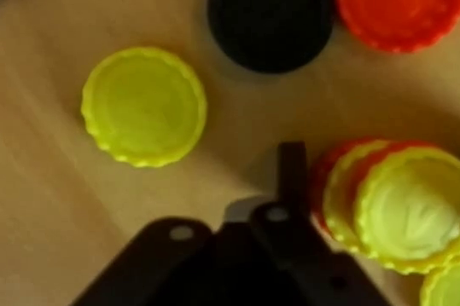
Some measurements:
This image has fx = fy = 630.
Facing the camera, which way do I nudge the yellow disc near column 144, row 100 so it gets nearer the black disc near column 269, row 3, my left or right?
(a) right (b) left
b
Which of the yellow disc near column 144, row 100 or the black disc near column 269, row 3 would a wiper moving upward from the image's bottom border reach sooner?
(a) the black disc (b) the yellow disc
b
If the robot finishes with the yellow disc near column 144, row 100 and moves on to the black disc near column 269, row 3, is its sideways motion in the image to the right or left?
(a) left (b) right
b
